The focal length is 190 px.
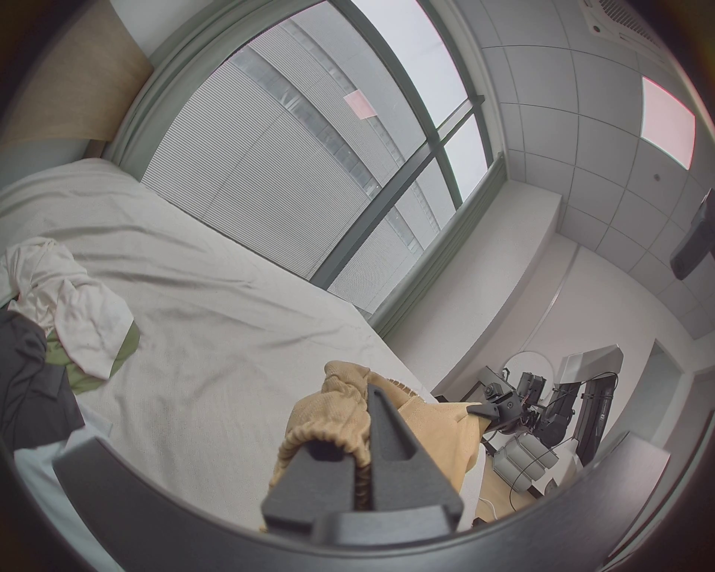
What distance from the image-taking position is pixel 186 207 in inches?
30.90

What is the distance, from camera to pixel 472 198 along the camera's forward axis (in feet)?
5.76

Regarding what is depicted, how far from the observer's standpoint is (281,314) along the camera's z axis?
666mm

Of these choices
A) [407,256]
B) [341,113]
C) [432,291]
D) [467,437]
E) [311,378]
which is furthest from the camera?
[432,291]

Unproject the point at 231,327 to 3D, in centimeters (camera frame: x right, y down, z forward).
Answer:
(-31.2, 10.6, 42.4)

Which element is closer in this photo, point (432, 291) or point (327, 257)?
point (327, 257)

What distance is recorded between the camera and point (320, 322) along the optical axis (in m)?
0.85

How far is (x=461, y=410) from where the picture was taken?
0.764 feet

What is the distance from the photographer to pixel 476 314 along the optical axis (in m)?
1.68

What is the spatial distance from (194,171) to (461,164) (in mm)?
2166

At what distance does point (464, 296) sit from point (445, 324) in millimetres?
346

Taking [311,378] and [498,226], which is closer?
[311,378]

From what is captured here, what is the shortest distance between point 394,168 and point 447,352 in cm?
173.0

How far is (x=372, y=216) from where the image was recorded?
1.41 meters

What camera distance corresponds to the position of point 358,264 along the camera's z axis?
153.4cm

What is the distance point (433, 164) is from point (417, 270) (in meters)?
0.98

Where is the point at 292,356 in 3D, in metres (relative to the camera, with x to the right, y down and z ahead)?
(-0.180, 0.202, 0.509)

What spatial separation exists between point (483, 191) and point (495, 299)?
1192 mm

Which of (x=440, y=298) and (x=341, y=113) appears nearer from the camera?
(x=341, y=113)

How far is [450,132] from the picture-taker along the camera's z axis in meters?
1.30

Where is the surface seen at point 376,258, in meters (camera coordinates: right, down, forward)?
(0.168, -0.225, 1.595)

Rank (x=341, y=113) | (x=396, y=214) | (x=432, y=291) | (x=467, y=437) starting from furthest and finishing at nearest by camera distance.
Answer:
(x=432, y=291), (x=396, y=214), (x=341, y=113), (x=467, y=437)

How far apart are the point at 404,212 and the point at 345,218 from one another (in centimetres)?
50.3
